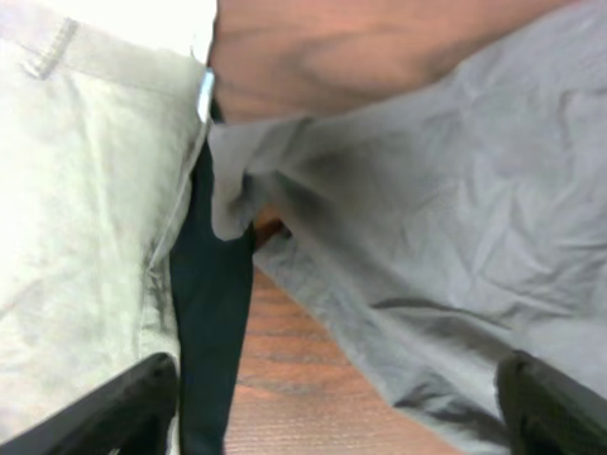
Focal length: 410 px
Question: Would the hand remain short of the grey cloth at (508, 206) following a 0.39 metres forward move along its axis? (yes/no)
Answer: no

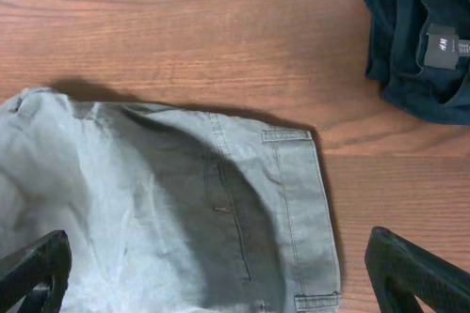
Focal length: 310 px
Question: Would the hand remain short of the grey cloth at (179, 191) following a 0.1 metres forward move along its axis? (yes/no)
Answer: yes

